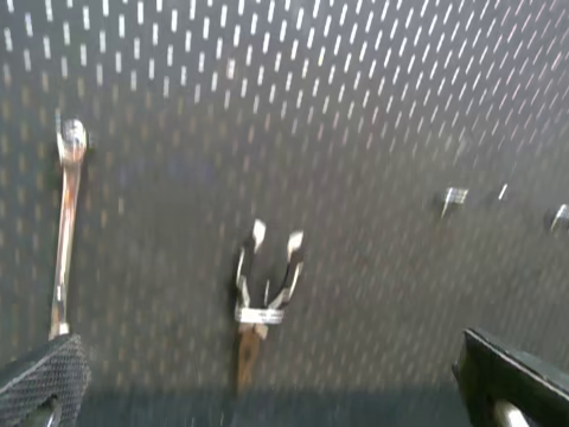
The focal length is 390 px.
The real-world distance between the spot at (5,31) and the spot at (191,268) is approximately 24 centimetres.
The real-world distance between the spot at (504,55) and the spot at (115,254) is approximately 42 centimetres.
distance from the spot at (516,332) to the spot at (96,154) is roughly 51 centimetres
